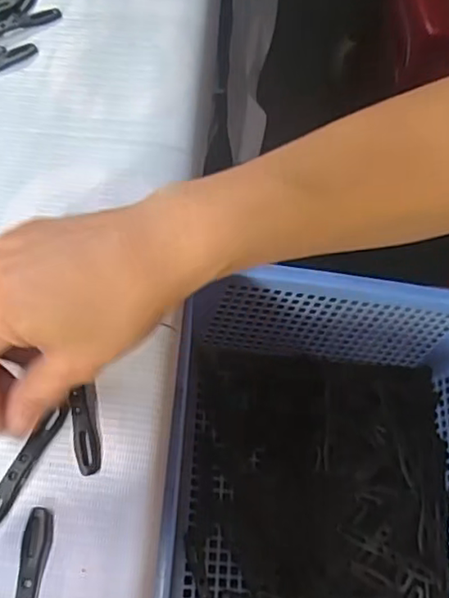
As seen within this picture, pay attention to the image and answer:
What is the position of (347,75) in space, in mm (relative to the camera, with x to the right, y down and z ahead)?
(268, -496, 1333)

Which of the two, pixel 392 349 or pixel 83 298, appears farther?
pixel 392 349

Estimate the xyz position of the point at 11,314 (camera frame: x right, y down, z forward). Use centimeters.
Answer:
(-8.0, 0.6, 21.4)

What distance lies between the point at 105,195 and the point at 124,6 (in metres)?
0.150

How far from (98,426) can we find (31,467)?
0.035 m

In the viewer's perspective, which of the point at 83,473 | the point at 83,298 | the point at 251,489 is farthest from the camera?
the point at 251,489

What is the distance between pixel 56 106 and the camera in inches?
14.18

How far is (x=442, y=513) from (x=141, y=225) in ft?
1.042

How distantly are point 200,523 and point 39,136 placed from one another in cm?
27.4

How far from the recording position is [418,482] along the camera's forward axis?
427 millimetres

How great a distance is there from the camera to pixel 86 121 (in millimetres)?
354

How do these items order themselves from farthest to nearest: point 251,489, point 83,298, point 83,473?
point 251,489
point 83,473
point 83,298

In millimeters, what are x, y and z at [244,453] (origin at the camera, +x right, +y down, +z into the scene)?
(13, 112, 429)

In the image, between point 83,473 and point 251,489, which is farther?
point 251,489

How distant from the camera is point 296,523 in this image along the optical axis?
413mm

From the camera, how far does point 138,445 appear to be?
27.4 centimetres

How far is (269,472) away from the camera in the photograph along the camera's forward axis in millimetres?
427

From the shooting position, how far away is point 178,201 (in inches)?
9.27

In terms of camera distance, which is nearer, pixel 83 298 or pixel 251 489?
pixel 83 298

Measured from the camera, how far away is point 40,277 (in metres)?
0.215

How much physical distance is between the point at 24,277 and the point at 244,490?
26.4 cm

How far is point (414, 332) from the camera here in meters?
0.435

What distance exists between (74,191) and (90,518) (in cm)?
17.9
